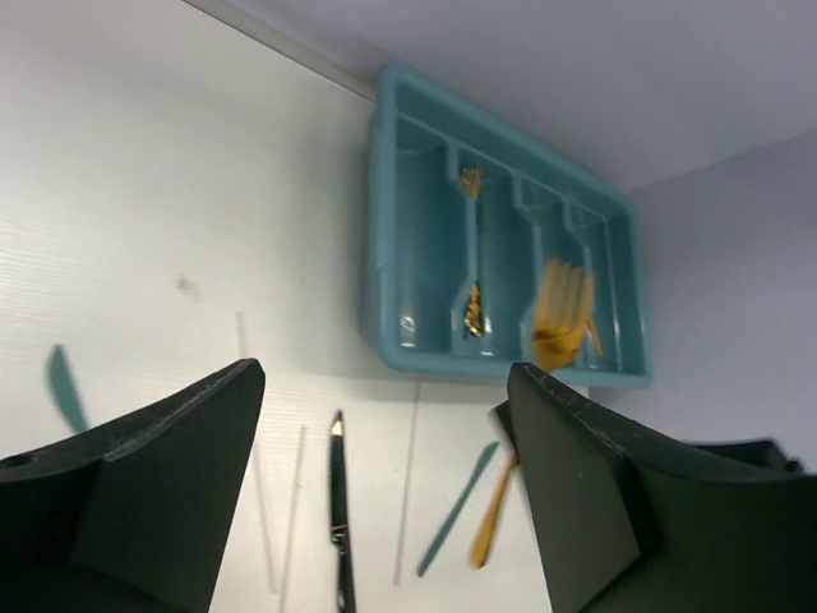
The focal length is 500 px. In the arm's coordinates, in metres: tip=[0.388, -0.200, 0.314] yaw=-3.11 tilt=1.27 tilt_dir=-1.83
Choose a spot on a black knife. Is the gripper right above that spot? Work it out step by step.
Black knife: at (338, 511)
Going straight down, the gripper lands at: (125, 418)
Error right in the picture: about 0.188 m
Error up in the picture: about -0.074 m
Picture right, in the arm's axes = (cos(yaw), sin(yaw)) = (cos(-3.11), sin(-3.11)) = (-1.000, -0.032)
Picture up, in the arm's axes = (-sin(yaw), cos(yaw)) = (0.032, -1.000)
Move = error right * picture right + error up * picture up = 0.188 * (-1.000, -0.032) + (-0.074) * (0.032, -1.000) = (-0.190, 0.068) m
Target = tip + move = (0.388, -0.200) + (-0.190, 0.068) = (0.198, -0.132) m
Distance to move = sqrt((-0.190)^2 + 0.068^2) = 0.202 m
Lined up (within 0.02 m)? 0.202 >= 0.02, so no
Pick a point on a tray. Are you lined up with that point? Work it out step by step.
Tray: at (383, 230)
Going straight down, the gripper lands at: (125, 418)
Error right in the picture: about 0.153 m
Error up in the picture: about 0.159 m
Picture right, in the arm's axes = (cos(yaw), sin(yaw)) = (cos(-3.11), sin(-3.11)) = (-1.000, -0.032)
Picture up, in the arm's axes = (-sin(yaw), cos(yaw)) = (0.032, -1.000)
Move = error right * picture right + error up * picture up = 0.153 * (-1.000, -0.032) + 0.159 * (0.032, -1.000) = (-0.148, -0.164) m
Target = tip + move = (0.388, -0.200) + (-0.148, -0.164) = (0.240, -0.364) m
Distance to move = sqrt((-0.148)^2 + (-0.164)^2) = 0.221 m
Lined up (within 0.02 m)? 0.221 >= 0.02, so no
